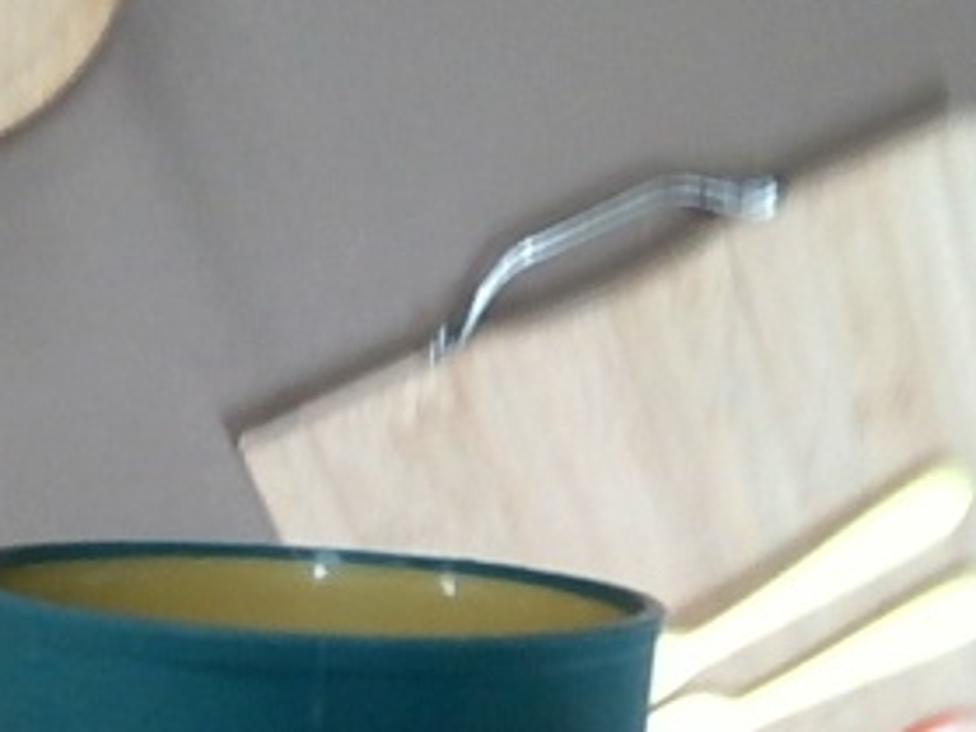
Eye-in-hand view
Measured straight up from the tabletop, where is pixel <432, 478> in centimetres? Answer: 1.6
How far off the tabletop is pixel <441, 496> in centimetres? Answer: 1.6
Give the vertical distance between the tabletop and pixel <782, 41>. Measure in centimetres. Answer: 0.0
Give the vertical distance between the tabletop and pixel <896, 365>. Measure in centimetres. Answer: 1.7
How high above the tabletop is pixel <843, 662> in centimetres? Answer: 2.1
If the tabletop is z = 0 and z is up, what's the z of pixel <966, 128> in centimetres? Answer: 1.7
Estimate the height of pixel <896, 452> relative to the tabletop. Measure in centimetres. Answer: 1.7
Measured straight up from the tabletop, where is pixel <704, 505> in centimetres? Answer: 1.7
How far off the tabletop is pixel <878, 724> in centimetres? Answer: 1.7
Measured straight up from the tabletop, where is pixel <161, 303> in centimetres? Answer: 0.0
